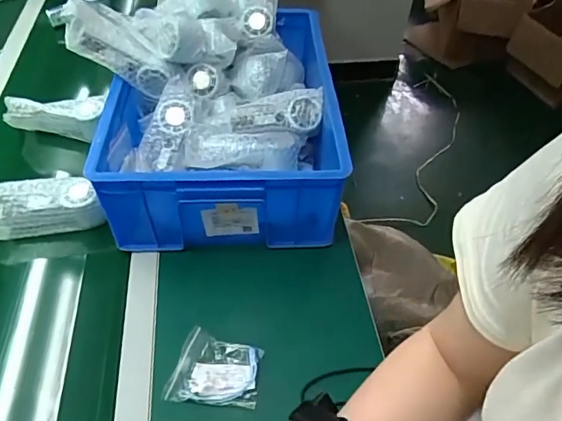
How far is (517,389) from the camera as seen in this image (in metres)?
0.266

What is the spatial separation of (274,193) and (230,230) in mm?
108

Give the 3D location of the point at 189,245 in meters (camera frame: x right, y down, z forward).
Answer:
(-0.141, 0.053, 0.697)

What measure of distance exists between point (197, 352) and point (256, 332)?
14.3cm

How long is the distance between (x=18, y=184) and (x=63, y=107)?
0.709ft

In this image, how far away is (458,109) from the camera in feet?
7.001

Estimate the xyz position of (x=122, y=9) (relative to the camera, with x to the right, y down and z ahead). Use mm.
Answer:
(-443, -562, 1266)

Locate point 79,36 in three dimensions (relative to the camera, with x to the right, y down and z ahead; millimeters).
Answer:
(-301, -260, 677)

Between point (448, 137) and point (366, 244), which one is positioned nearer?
point (366, 244)

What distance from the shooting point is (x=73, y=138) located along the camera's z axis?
2.807ft

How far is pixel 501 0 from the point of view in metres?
2.052

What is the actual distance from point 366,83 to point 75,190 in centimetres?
177.3

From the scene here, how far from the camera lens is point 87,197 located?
0.688 m

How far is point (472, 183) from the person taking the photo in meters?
1.838

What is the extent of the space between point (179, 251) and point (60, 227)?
0.191 meters

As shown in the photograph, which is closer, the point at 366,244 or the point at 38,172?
the point at 38,172

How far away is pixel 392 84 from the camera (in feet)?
7.451

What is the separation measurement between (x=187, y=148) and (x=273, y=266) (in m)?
0.222

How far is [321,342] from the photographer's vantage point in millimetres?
714

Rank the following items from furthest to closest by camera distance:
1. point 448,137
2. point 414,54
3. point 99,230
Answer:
point 414,54 → point 448,137 → point 99,230

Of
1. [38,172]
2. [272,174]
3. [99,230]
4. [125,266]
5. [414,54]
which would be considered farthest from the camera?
[414,54]

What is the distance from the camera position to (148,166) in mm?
691

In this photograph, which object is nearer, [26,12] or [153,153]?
[153,153]
